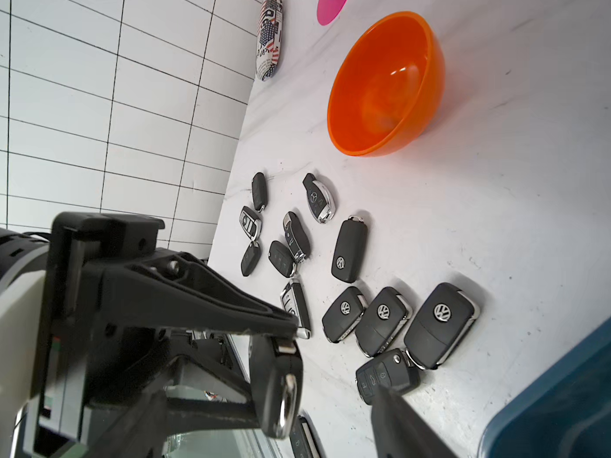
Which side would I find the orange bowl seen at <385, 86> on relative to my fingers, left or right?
Right.
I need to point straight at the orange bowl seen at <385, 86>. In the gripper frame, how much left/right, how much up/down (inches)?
4.7 in right and 3.3 in up.
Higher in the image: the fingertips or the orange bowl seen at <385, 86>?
The orange bowl seen at <385, 86>.
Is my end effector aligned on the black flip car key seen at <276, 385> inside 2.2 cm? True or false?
True.
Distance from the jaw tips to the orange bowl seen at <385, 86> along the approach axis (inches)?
10.5 in.
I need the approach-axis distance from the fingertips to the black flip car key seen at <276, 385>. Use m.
0.015 m.
